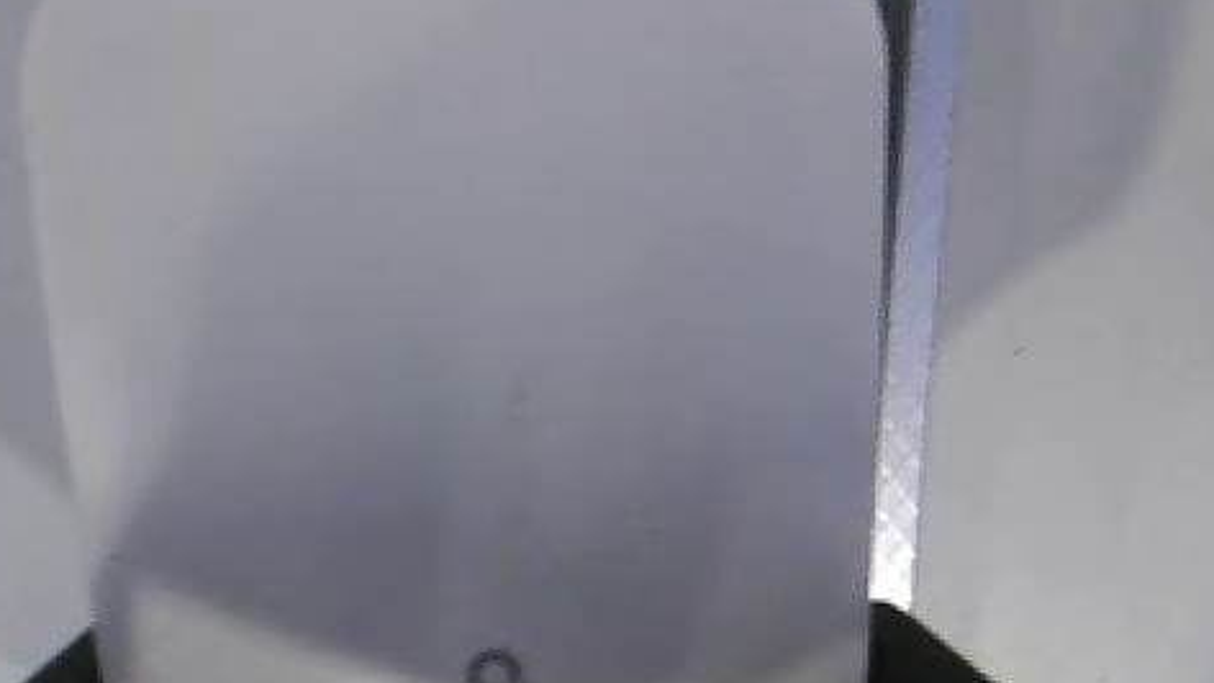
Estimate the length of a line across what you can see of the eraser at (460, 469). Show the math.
Real size ≈ 5.9 cm
Endpoints: (73, 469), (871, 469)
Size in pixels = 871 - 73 = 798 px
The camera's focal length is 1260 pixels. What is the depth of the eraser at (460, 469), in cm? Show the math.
Distance from the camera = focal length · real size / size in pixels = 1260 · 5.9 / 798 = 9.3 cm
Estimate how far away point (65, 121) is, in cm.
8.5
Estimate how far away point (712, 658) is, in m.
0.097
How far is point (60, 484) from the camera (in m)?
0.138
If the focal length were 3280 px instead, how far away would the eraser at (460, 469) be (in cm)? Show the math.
Distance from the camera = focal length · real size / size in pixels = 3280 · 5.9 / 798 = 24.3 cm
